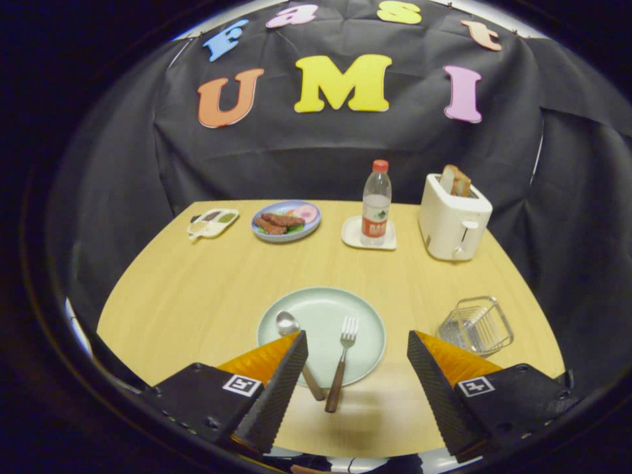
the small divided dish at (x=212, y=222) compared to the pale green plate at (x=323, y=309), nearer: the pale green plate
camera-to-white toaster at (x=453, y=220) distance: 36.2 centimetres
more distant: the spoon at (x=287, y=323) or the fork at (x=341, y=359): the spoon
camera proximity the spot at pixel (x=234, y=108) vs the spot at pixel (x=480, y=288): the spot at pixel (x=480, y=288)
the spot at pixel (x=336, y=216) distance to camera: 65.3 centimetres
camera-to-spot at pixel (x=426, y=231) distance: 47.6 centimetres
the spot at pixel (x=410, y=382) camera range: 21.0 centimetres
